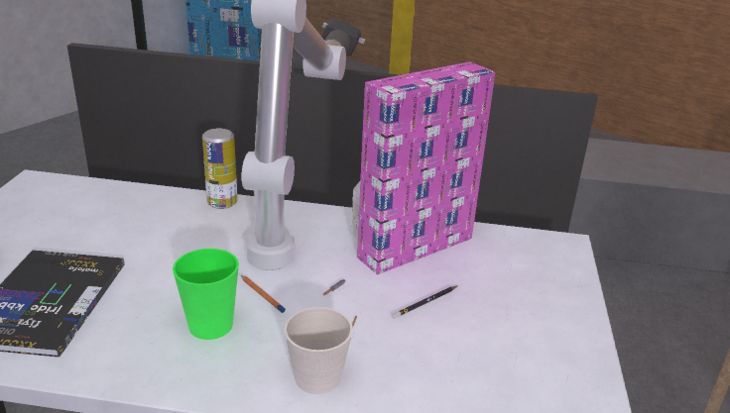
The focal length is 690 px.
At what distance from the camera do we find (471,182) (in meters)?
1.103

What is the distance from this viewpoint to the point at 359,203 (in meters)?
1.055

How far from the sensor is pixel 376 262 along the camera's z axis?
1.059 meters

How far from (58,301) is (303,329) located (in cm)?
35.7

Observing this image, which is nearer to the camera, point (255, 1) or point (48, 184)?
point (255, 1)

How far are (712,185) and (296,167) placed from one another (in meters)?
1.758

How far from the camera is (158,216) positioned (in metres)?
1.189

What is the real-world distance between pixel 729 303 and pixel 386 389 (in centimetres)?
205.4

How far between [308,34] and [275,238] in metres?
0.311

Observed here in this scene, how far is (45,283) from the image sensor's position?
994mm

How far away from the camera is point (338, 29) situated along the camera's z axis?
131.8cm

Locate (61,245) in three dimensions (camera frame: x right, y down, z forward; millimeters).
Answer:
(-477, 61, 1102)

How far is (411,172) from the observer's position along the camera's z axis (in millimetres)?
1011

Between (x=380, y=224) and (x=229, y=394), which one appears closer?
(x=229, y=394)

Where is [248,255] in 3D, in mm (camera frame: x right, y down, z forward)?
(-179, 75, 1068)

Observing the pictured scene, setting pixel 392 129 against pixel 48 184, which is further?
pixel 48 184

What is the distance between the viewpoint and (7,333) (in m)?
0.901
